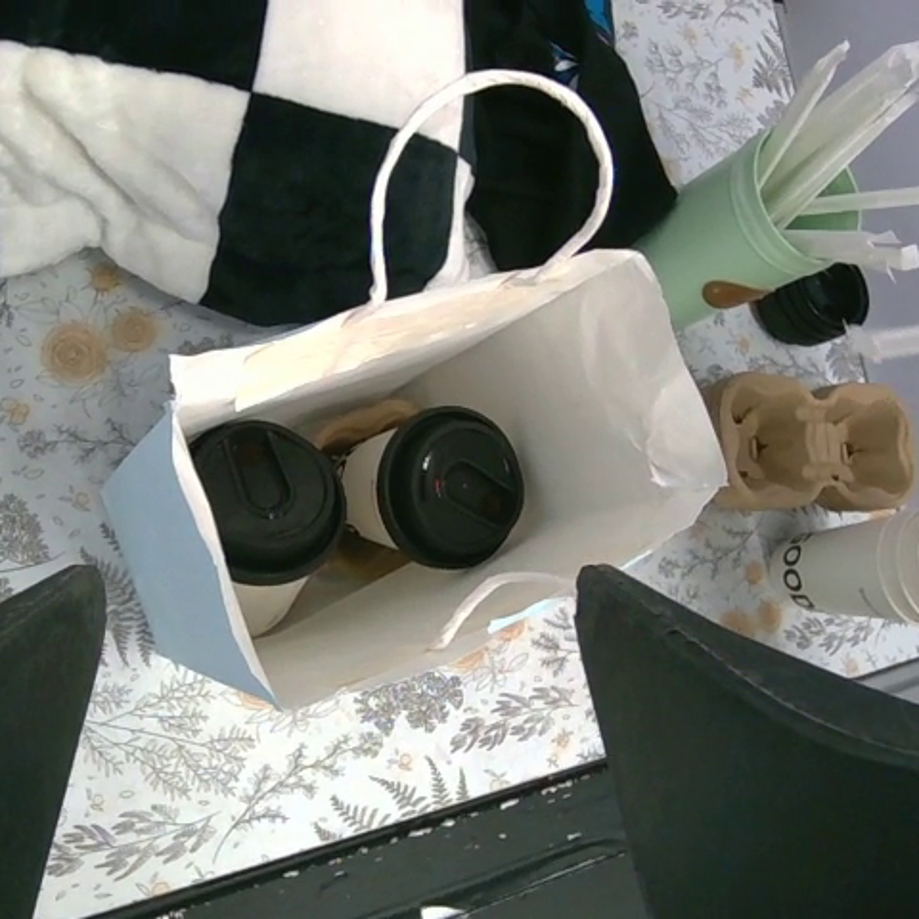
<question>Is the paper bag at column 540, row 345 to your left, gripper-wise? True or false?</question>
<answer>False.</answer>
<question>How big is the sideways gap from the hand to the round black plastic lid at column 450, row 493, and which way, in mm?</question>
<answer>Around 52 mm to the right.</answer>
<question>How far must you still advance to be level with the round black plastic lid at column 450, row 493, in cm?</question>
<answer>19.1 cm or so.</answer>
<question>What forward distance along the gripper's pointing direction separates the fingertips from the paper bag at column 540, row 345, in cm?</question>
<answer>The paper bag at column 540, row 345: 23.9 cm.</answer>
